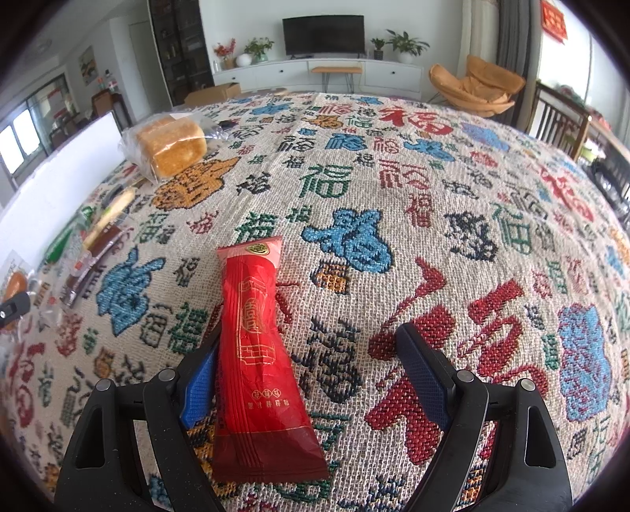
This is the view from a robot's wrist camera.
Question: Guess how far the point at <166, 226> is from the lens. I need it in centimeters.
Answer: 18.9

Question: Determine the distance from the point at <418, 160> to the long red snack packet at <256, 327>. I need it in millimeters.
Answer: 228

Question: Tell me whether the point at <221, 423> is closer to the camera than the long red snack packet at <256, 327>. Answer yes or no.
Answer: yes

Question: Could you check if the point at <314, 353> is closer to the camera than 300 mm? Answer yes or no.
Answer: yes

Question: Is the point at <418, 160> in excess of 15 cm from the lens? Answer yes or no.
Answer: yes

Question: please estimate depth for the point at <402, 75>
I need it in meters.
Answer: 1.858

